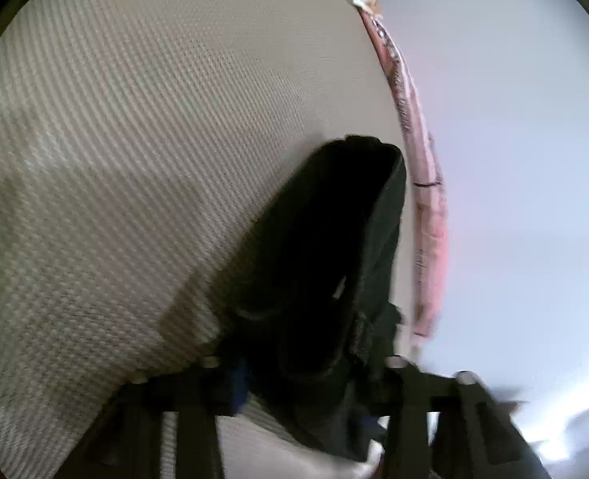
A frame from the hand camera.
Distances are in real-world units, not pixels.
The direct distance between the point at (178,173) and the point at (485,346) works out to 1361 millimetres.
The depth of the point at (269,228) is 156 millimetres.
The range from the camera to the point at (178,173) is 107 millimetres.
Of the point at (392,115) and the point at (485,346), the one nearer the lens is the point at (392,115).
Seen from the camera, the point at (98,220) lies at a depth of 77 millimetres.
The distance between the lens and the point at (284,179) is 170 millimetres.
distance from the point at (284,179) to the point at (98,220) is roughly 123 millimetres
